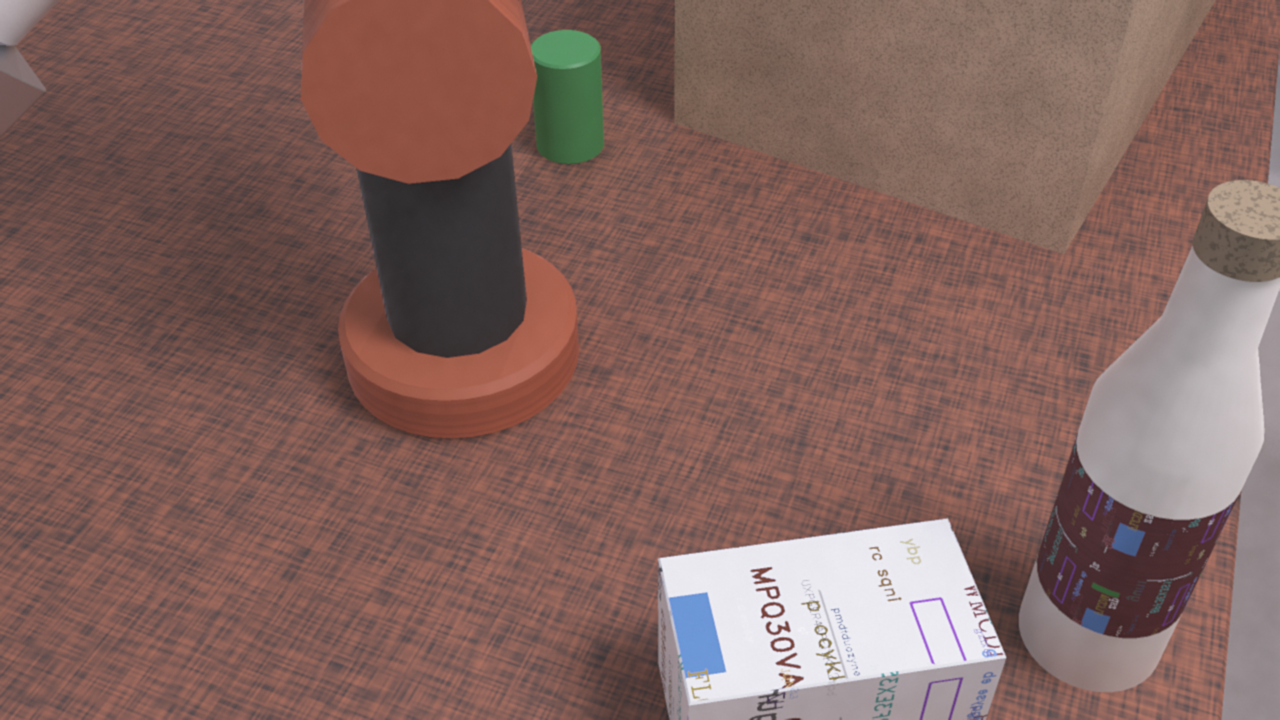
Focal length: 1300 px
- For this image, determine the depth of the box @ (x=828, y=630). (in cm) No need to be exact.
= 48
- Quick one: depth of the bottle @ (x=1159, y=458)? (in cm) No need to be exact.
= 45
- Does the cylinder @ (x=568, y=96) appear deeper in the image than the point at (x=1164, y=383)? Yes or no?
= yes
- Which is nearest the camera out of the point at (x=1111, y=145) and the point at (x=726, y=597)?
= point at (x=726, y=597)
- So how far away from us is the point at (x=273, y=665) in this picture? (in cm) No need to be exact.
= 56
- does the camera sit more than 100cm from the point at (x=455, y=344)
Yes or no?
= no
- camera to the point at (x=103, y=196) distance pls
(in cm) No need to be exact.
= 80
